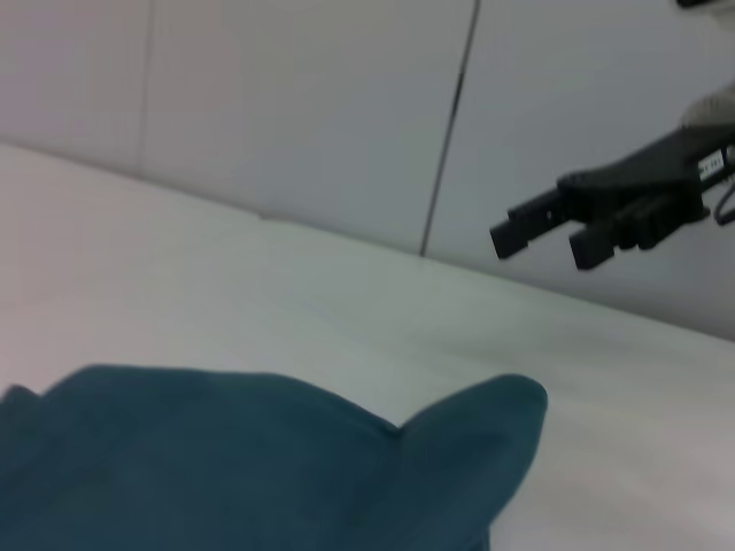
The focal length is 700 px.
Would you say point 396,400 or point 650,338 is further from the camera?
point 650,338

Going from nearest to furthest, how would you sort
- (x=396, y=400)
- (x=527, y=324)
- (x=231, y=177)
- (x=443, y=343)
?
(x=396, y=400) < (x=443, y=343) < (x=527, y=324) < (x=231, y=177)

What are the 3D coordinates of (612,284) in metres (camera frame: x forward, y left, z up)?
(0.750, -0.269, -0.004)

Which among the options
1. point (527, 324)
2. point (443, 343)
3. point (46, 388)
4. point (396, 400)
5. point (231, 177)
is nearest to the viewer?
point (46, 388)

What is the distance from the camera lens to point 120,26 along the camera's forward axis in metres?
0.869

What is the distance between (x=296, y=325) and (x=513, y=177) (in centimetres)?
33.1

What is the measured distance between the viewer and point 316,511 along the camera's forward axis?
336mm

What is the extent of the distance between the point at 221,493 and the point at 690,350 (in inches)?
19.20

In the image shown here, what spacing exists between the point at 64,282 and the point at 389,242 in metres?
0.380

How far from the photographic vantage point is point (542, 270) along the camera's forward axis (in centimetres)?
76.9

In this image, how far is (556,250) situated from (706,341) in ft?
0.560

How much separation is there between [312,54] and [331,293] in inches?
12.30

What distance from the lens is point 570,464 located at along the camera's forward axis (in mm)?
422

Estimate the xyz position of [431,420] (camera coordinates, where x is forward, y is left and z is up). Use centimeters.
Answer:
(42.1, -4.3, -8.5)

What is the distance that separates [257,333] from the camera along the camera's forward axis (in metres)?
0.523

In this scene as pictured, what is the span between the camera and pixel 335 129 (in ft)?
2.650

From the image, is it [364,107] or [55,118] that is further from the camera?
[55,118]

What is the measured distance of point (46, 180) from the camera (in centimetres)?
82.6

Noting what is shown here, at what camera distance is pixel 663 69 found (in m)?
0.682

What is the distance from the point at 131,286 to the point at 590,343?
1.305ft

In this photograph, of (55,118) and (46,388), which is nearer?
(46,388)

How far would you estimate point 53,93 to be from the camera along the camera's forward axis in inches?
36.47

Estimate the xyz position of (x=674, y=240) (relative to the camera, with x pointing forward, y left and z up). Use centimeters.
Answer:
(72.2, -32.1, 4.1)
